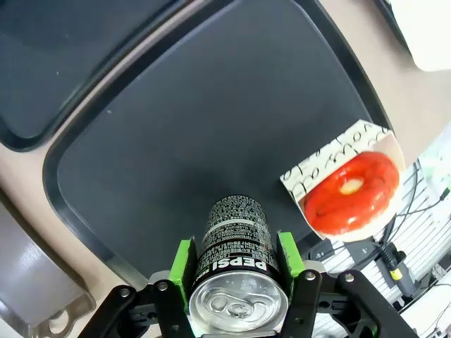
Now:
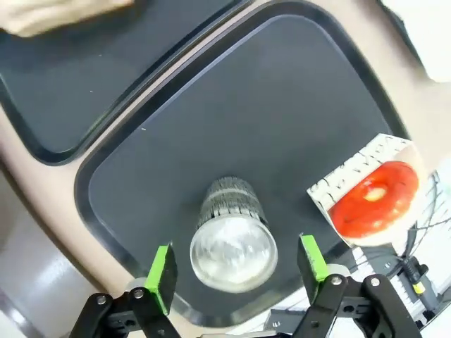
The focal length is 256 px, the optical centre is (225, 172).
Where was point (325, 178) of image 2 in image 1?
[299, 165]
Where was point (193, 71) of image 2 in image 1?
[160, 51]
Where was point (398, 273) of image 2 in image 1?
[375, 258]
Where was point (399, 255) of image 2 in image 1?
[376, 241]
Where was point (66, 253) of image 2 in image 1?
[38, 240]
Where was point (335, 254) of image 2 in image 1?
[309, 243]
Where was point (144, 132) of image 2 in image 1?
[111, 115]
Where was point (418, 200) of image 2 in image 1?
[396, 195]
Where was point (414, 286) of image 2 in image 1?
[391, 272]
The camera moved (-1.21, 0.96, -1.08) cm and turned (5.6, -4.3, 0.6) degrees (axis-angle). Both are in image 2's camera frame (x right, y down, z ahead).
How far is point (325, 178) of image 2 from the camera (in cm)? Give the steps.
In image 1: (299, 165)
Lens distortion: too large to triangulate
Estimated depth ≈ 24.9 cm
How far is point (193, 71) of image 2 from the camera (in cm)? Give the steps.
In image 1: (160, 51)
Lens distortion: too large to triangulate
Estimated depth ≈ 22.6 cm
